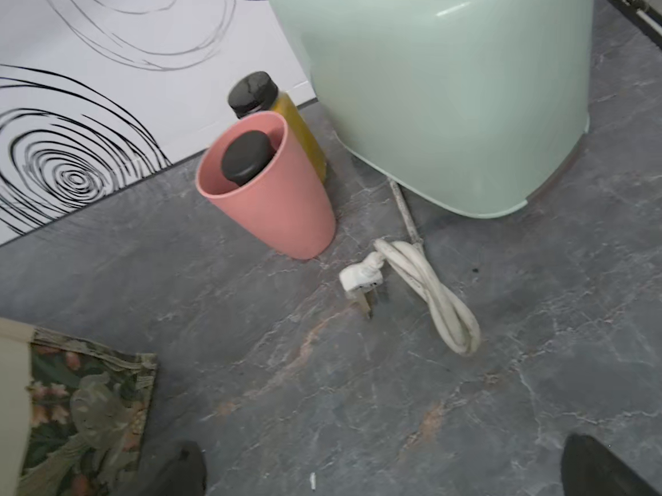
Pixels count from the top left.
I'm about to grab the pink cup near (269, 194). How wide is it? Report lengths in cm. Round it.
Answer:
My estimate is 7 centimeters.
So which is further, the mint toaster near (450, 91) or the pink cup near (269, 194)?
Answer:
I'd go with the pink cup.
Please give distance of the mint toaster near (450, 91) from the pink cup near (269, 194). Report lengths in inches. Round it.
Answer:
Estimated: 5 inches.
